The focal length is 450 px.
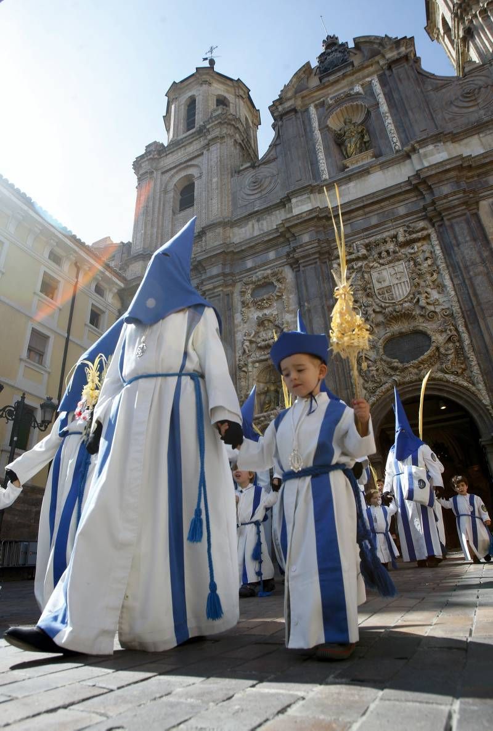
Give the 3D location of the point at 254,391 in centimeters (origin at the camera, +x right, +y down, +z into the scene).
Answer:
(12, 41, 727)

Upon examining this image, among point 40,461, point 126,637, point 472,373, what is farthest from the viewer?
point 472,373

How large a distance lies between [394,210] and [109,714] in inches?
602

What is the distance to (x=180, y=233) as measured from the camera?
11.9ft

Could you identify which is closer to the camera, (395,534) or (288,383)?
(288,383)

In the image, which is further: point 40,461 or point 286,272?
point 286,272

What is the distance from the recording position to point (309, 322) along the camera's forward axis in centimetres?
1391

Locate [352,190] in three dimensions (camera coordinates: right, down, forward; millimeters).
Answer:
(3634, -5972, 15453)

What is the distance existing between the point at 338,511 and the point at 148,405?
1.30 meters

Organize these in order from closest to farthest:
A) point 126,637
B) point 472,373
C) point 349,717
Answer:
point 349,717 → point 126,637 → point 472,373

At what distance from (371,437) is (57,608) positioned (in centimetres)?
185

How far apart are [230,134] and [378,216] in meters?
9.34

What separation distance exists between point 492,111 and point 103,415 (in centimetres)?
1685

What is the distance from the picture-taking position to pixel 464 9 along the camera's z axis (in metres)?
18.4

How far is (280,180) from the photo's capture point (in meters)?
17.7

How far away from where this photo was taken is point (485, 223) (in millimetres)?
12977

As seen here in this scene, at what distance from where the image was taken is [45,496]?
14.0 feet

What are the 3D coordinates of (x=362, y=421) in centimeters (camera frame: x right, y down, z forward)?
(60, 29, 232)

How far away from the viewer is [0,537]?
10141mm

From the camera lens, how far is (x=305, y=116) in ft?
59.8

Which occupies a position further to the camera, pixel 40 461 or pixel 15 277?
pixel 15 277

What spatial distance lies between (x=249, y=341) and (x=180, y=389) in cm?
1212

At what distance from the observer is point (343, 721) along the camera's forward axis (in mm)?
1200
